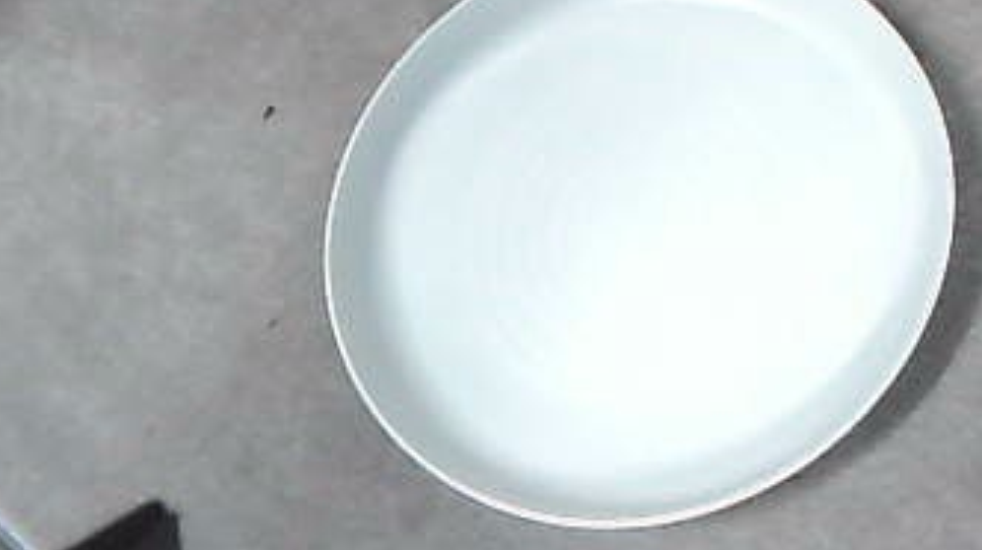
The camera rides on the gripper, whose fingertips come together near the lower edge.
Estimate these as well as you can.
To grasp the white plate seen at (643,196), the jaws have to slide right.
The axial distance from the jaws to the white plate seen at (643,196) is 27.0 centimetres.
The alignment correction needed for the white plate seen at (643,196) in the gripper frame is 1.5 centimetres to the right and 6.5 centimetres down.
